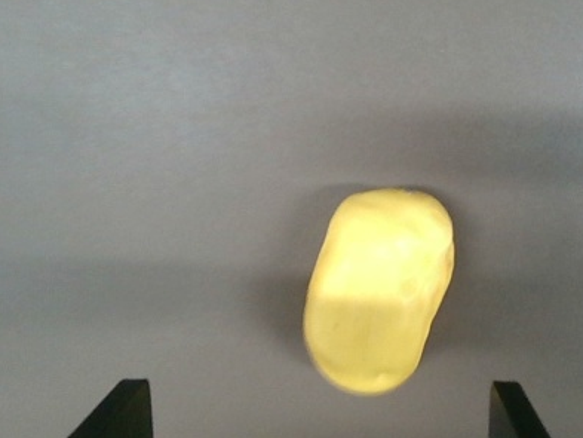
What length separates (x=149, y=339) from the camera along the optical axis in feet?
0.916

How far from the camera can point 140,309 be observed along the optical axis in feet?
0.910

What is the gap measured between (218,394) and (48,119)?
0.484ft

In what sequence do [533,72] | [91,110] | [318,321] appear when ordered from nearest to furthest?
[318,321]
[533,72]
[91,110]

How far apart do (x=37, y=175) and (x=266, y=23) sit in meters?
0.124

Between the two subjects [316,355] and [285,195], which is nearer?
[316,355]

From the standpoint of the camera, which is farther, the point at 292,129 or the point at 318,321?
the point at 292,129

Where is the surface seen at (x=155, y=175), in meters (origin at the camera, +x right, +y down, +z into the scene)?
(-0.060, -0.020, 0.266)

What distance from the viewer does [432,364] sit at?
0.877 feet

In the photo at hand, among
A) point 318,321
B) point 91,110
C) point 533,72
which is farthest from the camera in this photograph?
point 91,110

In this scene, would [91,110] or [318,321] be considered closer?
[318,321]

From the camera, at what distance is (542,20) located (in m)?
0.236

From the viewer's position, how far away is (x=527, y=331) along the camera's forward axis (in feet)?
0.852

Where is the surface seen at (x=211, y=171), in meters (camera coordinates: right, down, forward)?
(-0.035, -0.021, 0.263)

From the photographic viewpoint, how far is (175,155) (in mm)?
263

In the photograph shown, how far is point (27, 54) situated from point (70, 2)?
1.18 inches

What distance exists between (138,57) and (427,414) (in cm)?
21.1

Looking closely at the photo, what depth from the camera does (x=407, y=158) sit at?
0.252m

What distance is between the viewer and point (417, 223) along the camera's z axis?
8.08 inches

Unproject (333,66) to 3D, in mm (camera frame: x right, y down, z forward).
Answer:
(18, -67, 249)

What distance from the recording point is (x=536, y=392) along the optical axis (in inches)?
10.40

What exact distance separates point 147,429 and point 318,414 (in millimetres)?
137

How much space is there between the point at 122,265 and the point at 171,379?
0.193ft
